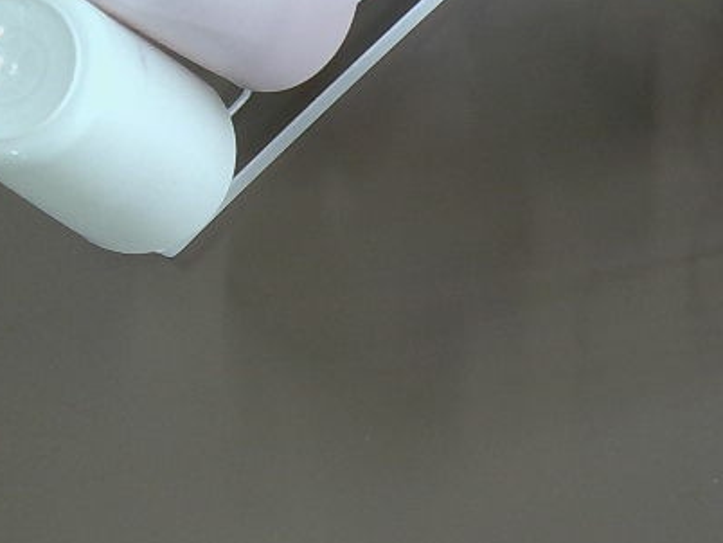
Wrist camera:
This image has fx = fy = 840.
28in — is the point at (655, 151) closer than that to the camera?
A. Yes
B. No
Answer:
A
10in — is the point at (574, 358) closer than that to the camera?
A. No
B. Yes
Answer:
A
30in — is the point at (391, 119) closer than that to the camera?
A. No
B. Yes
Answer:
B
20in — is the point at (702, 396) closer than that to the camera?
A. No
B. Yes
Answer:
B
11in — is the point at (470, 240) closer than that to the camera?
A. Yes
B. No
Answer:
B
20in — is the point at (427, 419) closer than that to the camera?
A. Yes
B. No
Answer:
A
